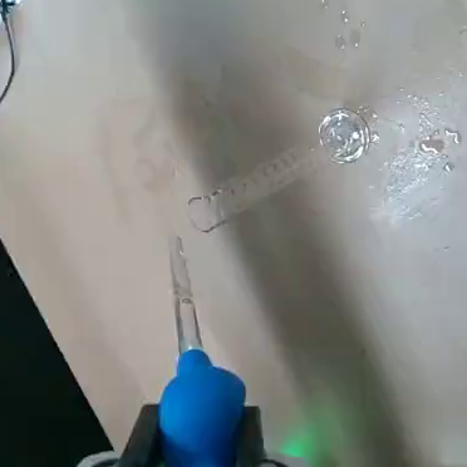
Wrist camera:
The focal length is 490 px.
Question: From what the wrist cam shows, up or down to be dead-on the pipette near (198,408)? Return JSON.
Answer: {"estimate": "up"}

